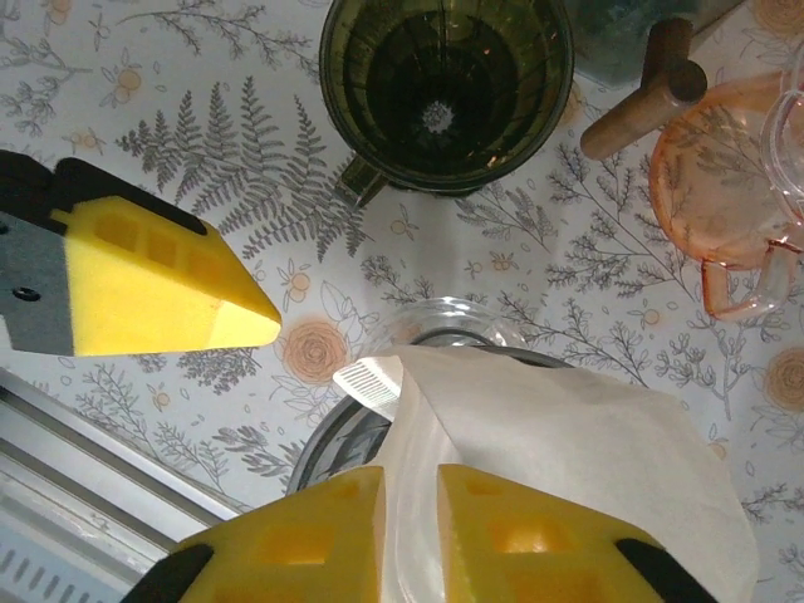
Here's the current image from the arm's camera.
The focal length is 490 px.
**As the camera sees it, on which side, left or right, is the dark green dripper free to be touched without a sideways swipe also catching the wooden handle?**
left

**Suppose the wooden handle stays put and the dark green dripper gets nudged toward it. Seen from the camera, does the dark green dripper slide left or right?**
right

